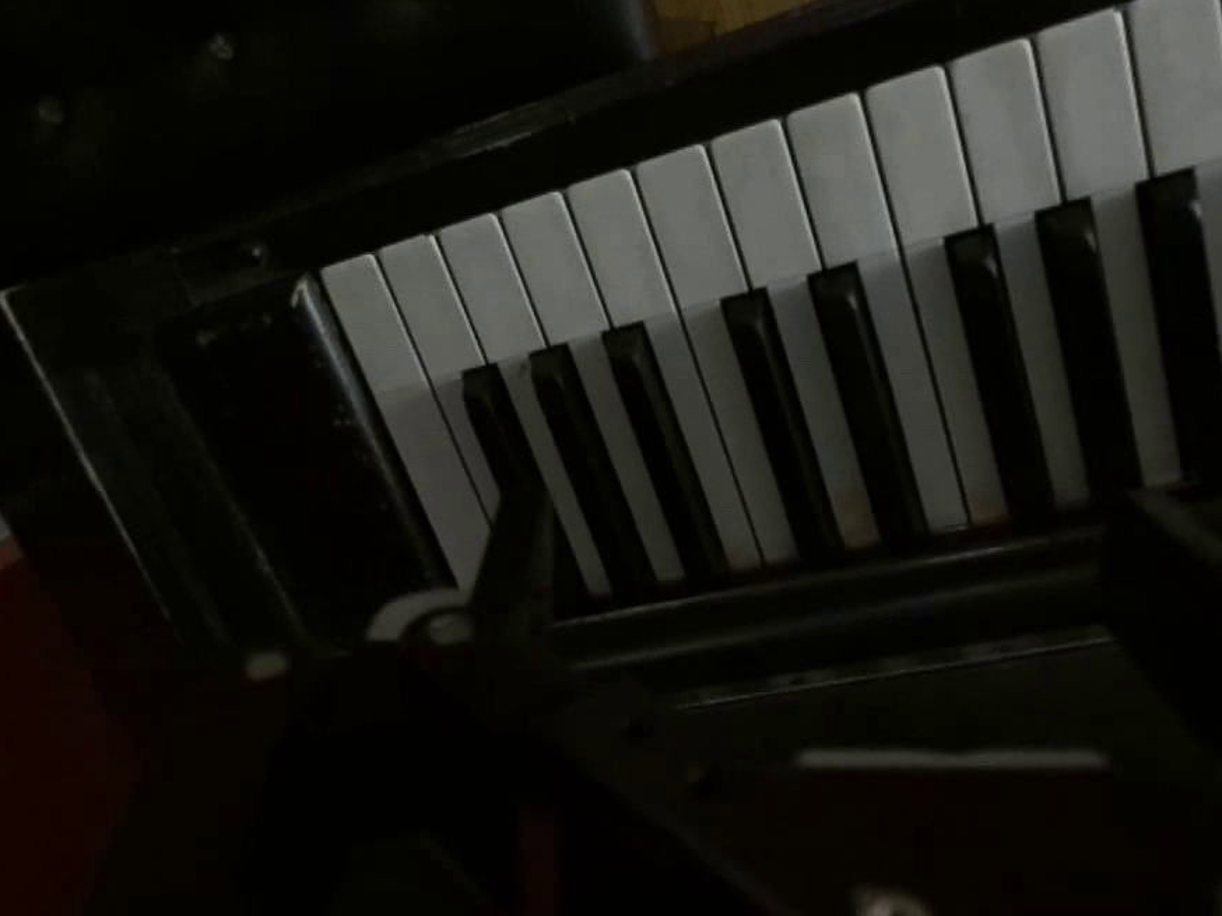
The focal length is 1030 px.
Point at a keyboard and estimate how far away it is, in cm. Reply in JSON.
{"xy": [1089, 267], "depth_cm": 29.4}
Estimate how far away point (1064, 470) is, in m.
0.326
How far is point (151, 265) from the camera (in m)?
0.377
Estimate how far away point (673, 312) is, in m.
0.331
